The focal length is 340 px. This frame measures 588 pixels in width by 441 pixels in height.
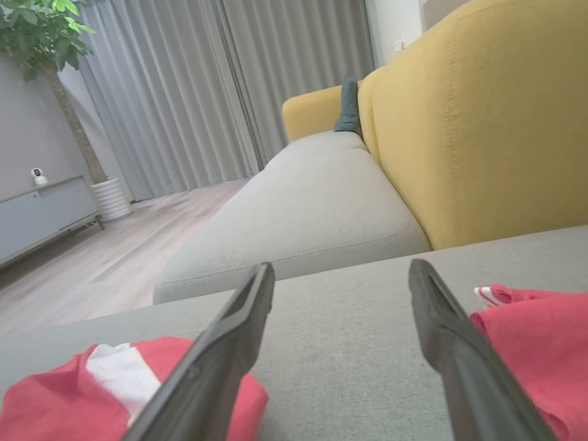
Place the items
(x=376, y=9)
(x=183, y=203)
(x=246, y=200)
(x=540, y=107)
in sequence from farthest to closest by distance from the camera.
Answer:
(x=183, y=203) → (x=376, y=9) → (x=246, y=200) → (x=540, y=107)

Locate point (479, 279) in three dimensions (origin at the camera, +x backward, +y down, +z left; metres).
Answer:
(-0.317, 0.060, -0.189)

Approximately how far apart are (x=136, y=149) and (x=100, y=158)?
382 mm

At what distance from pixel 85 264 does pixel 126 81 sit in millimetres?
2370

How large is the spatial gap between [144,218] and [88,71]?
6.018ft

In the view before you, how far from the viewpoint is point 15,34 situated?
115.74 inches

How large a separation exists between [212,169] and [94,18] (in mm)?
1810

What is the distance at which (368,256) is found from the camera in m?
0.59

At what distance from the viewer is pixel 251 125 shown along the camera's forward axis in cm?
379.2

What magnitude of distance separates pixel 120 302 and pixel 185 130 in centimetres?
274.9

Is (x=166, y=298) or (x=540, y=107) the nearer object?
(x=540, y=107)

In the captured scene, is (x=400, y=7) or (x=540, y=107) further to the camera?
(x=400, y=7)

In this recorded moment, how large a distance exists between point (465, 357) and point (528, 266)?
12.80 inches

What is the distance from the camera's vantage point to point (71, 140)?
3.48 m

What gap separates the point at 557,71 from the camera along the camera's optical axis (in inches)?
16.39

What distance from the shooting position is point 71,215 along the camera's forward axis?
9.308ft

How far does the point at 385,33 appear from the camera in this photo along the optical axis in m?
2.63

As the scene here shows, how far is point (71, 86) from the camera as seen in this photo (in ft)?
11.74

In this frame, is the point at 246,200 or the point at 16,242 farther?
the point at 16,242

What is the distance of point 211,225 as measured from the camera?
864mm

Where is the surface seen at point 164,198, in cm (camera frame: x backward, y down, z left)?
(-393.9, -23.2, 142.0)

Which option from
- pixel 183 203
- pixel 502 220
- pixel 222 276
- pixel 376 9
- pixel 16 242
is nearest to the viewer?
pixel 502 220

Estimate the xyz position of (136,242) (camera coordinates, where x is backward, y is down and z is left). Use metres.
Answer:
(-2.411, 0.158, 1.060)
